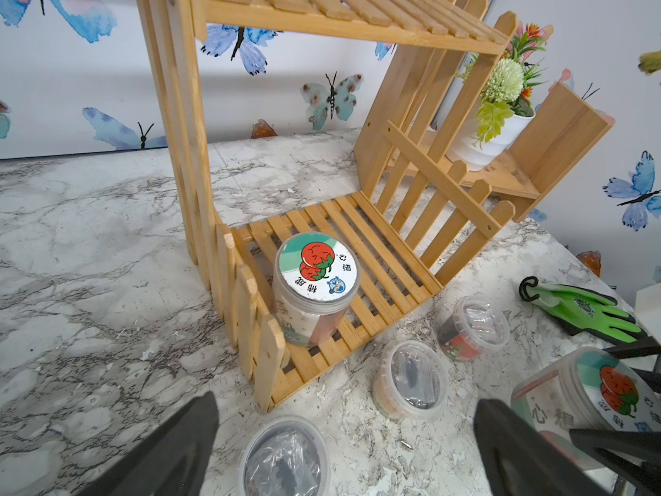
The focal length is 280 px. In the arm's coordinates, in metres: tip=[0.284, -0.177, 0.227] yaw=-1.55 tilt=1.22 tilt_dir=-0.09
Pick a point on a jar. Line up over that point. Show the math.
Jar: at (317, 271)
Where the gripper would land: (288, 470)
Error right in the picture ≈ 0.003 m
Error up in the picture ≈ 0.135 m
Picture right, in the arm's axes = (cos(yaw), sin(yaw)) = (cos(-1.55), sin(-1.55)) = (0.021, -1.000)
Picture up, in the arm's axes = (-sin(yaw), cos(yaw)) = (1.000, 0.021)
Move = error right * picture right + error up * picture up = 0.003 * (0.021, -1.000) + 0.135 * (1.000, 0.021) = (0.135, 0.000) m
New position = tip + move = (0.284, -0.177) + (0.135, 0.000) = (0.419, -0.177) m
Length of the move = sqrt(0.135^2 + 0.000^2) = 0.135 m
Lined up before moving (within 0.02 m)? 0.135 >= 0.02, so no
